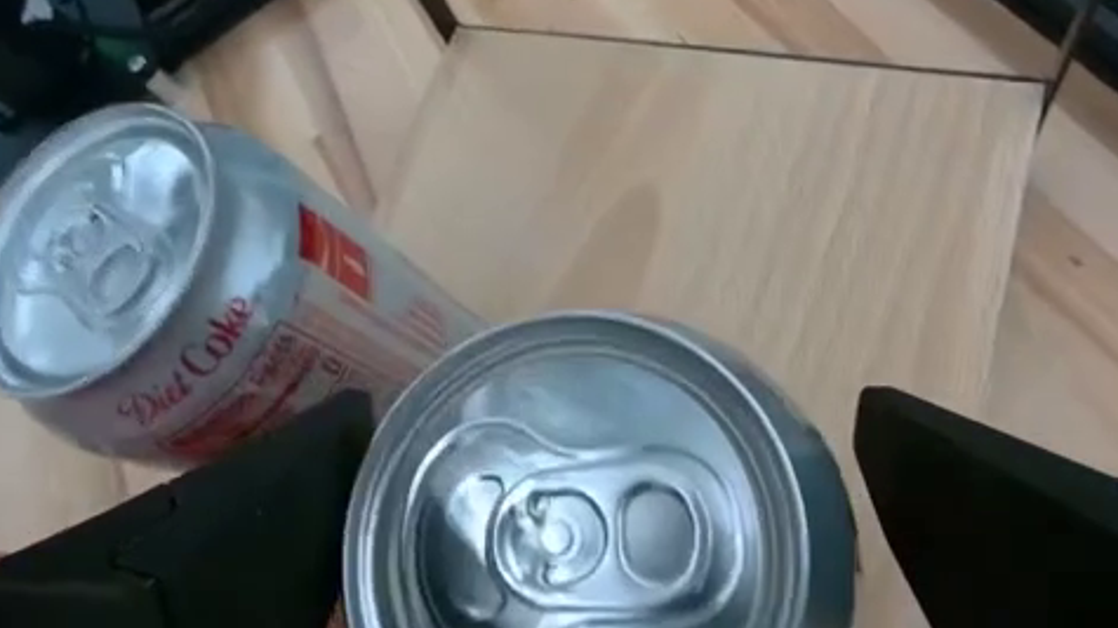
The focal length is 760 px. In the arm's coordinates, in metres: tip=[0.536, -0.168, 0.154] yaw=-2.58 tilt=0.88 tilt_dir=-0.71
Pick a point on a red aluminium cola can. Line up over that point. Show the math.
Red aluminium cola can: pixel (594, 528)
Where the gripper would land: (626, 413)
Gap right in the picture ≈ 0.001 m
Gap up in the picture ≈ -0.019 m
Picture right, in the arm's axes = (cos(yaw), sin(yaw)) = (cos(-2.58), sin(-2.58)) = (-0.846, -0.533)
Picture up, in the arm's axes = (-sin(yaw), cos(yaw)) = (0.533, -0.846)
Move = gap right · picture right + gap up · picture up = 0.001 · (-0.846, -0.533) + (-0.019) · (0.533, -0.846) = (-0.011, 0.016) m
New position = tip + move = (0.536, -0.168) + (-0.011, 0.016) = (0.525, -0.152) m
Distance to move = √((-0.011)² + 0.016²) = 0.019 m
Lined up already (within 0.02 m)? 0.019 < 0.02, so yes
